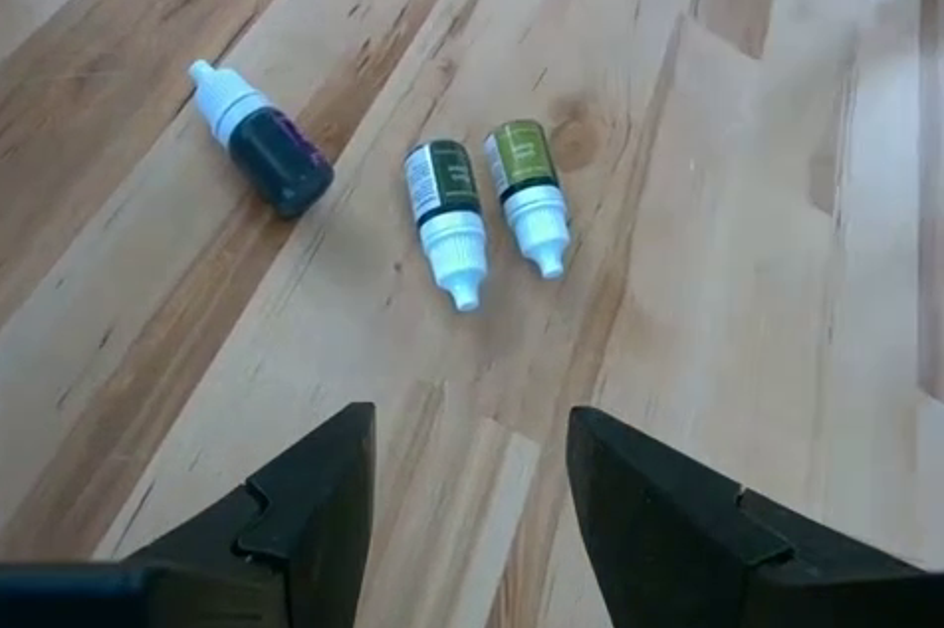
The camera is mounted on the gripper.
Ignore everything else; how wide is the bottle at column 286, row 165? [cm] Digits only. 1.7
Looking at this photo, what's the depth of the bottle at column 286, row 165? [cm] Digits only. 17.1
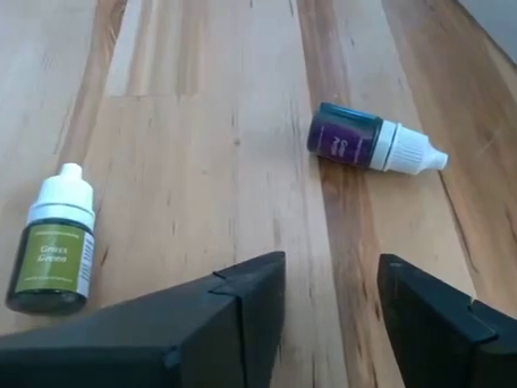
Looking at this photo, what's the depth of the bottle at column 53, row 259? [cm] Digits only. 10.4
